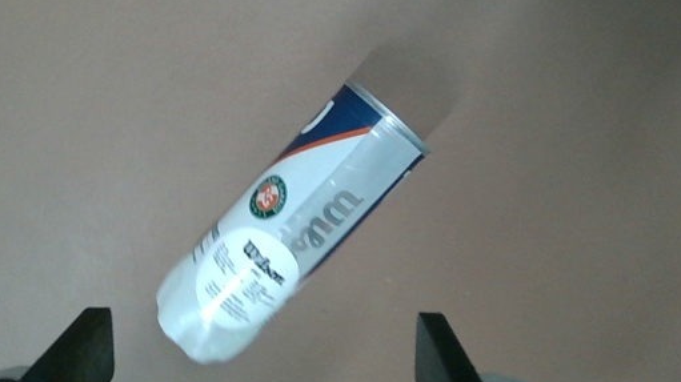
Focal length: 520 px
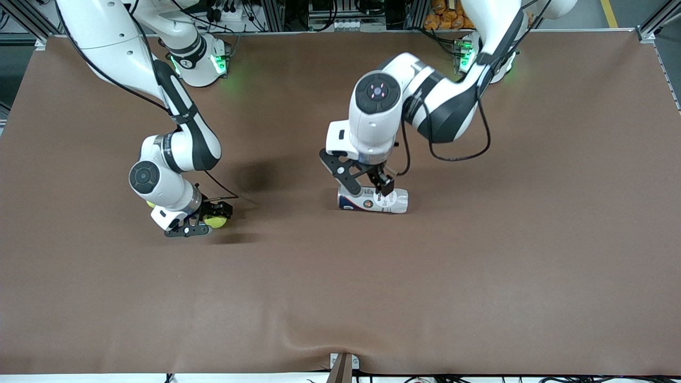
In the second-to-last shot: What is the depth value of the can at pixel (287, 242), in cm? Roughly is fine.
32 centimeters
